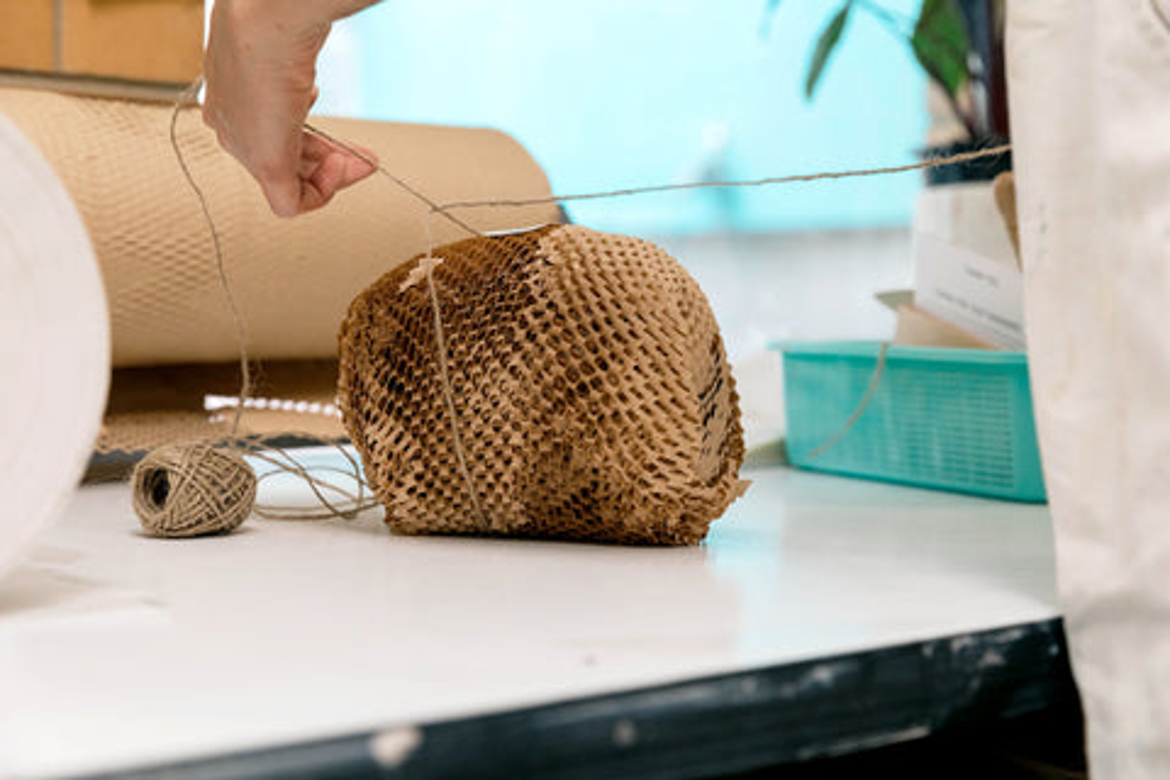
<question>What's the z-distance of the ball of twine from the camera?</question>
<answer>40.9 inches</answer>
<question>Could you check if the brown honeycomb paper @ (x=544, y=393) is closer to the camera than 100 inches? Write 1 for yes and 0 for no.</question>
<answer>1</answer>
<question>Check: the green plastic basket nearer than 100 inches to camera? Write 1 for yes and 0 for no.</question>
<answer>1</answer>
<question>Quick one: depth of the surface at (x=1044, y=301)?</question>
<answer>33.5 inches</answer>
<question>Estimate depth: the surface at (x=491, y=476).</question>
<answer>40.0 inches</answer>
